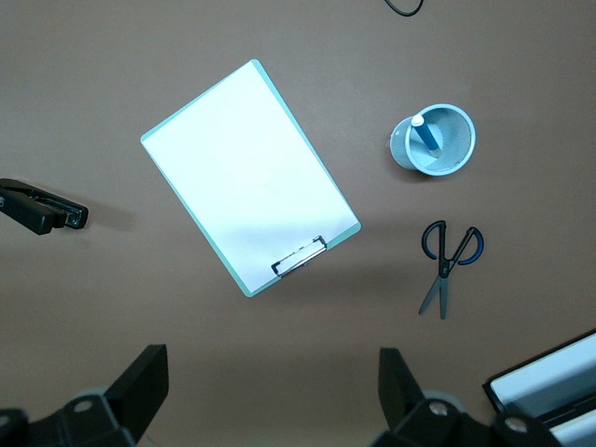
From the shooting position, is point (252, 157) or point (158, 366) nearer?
point (158, 366)

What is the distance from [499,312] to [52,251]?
0.748 metres

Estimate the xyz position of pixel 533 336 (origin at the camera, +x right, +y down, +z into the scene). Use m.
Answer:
(0.386, 0.185, 0.592)

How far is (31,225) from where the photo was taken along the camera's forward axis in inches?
19.88

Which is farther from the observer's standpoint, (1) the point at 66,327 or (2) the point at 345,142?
(1) the point at 66,327

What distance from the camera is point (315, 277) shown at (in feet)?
1.932

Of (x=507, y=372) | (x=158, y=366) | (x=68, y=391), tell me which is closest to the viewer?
(x=158, y=366)

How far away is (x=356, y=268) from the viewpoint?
0.585 metres

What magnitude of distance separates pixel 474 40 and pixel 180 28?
439 mm

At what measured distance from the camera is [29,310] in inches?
24.17

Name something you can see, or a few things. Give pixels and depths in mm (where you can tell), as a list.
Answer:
- light-blue mesh cup (456, 149)
- blue marker (426, 135): 474 mm

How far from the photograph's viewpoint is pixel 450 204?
56.5 cm

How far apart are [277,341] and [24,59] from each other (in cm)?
59.6

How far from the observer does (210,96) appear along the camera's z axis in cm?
55.0

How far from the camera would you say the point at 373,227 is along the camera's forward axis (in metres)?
0.574

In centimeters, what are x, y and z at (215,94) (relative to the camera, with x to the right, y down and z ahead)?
(-12.9, -20.0, 54.9)

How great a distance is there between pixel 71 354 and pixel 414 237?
620 millimetres

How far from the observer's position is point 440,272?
0.577 metres
